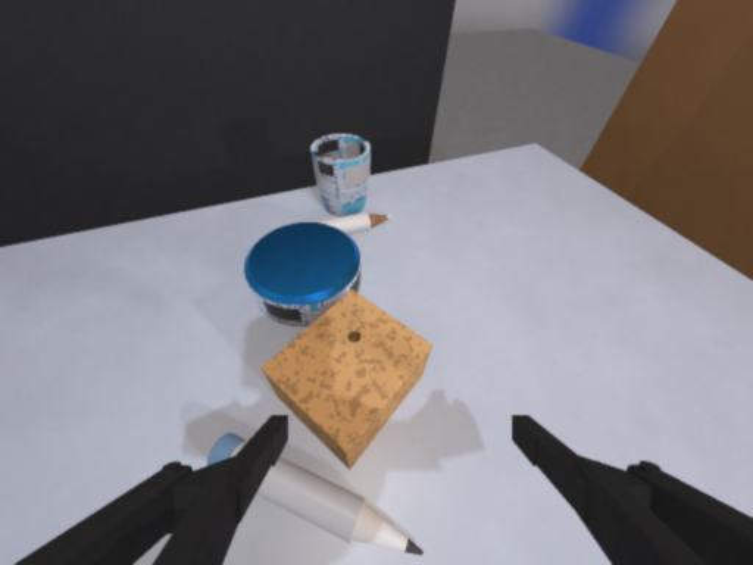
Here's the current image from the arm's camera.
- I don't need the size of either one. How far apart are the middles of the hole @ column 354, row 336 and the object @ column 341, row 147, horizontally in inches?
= 7
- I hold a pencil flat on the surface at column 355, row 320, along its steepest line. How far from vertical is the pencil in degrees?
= 90
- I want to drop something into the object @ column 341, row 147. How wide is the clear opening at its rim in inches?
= 2
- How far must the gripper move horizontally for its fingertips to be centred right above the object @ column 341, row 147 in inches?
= 10
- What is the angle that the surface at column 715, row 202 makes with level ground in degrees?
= 90
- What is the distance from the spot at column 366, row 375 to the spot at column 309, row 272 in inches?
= 3
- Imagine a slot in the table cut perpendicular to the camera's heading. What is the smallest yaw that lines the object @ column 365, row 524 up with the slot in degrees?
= 22
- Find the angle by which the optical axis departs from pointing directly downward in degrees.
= 41
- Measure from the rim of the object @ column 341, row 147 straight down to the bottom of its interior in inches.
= 2
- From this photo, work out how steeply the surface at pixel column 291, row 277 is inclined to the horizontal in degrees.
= 0
